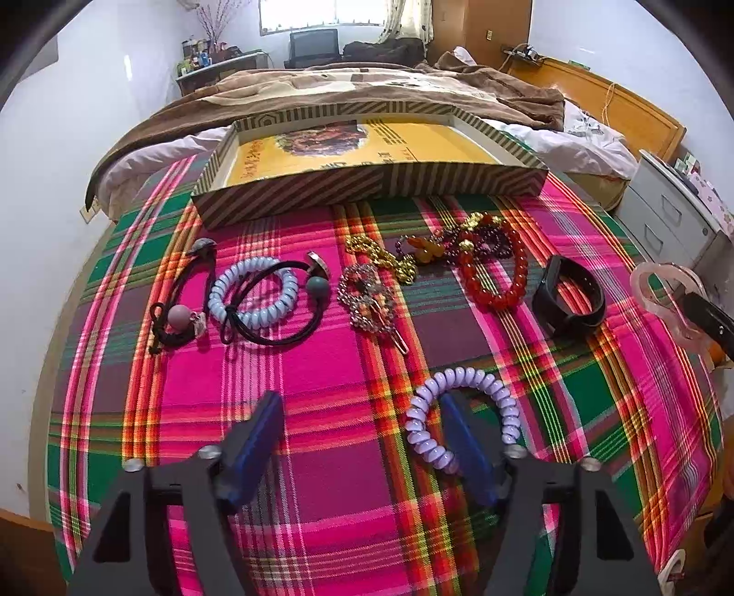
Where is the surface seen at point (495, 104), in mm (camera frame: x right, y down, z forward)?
(497, -817, 742)

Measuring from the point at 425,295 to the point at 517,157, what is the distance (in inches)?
9.41

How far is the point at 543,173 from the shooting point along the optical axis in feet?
0.69

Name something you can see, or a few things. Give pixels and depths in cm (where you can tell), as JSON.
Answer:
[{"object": "grey-green ball", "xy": [318, 287], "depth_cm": 15.0}, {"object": "gold bead chain", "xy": [381, 257]}, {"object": "rhinestone barrette", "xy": [369, 300], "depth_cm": 14.5}, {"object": "pink ball", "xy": [177, 312], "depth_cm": 13.7}, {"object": "shallow striped box", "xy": [367, 184], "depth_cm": 19.8}, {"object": "black fitness band", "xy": [569, 298]}]

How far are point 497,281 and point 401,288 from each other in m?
0.07

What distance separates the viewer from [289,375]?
5.17 inches

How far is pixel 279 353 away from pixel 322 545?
0.309ft

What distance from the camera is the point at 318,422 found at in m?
0.12

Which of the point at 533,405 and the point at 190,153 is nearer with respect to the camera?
the point at 533,405

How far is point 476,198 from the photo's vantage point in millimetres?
223

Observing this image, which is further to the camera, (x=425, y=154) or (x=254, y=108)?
(x=254, y=108)

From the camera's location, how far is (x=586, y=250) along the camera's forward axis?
0.632 feet

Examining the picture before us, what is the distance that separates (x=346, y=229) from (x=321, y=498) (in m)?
0.17

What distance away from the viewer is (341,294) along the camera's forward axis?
6.12 inches

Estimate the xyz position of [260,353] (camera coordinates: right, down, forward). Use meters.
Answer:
(-0.053, 0.017, 0.138)

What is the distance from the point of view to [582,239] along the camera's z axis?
0.664 ft

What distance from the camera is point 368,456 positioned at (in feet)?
0.36

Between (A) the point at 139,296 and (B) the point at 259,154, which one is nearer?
(A) the point at 139,296
